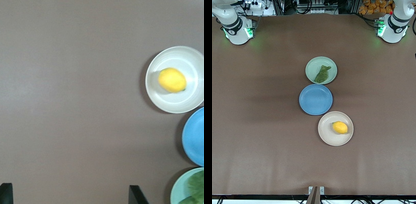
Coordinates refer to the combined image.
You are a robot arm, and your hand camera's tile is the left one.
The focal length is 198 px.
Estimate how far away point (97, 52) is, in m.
0.601
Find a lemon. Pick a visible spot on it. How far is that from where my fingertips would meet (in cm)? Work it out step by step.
Where the fingertips would meet: at (71, 194), depth ≈ 16.4 cm
Lemon: at (171, 80), depth ≈ 54.6 cm
Forward = object depth − fingertip depth = 54.6 − 16.4 = 38.2 cm
Right of the fingertips ≈ 25.6 cm
Down from the fingertips ≈ -17.4 cm
Distance = √(forward² + right² + down²) = √(38.2² + 25.6² + (-17.4)²) = 49.2 cm
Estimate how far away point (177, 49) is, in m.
0.580
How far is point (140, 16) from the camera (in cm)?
59.1
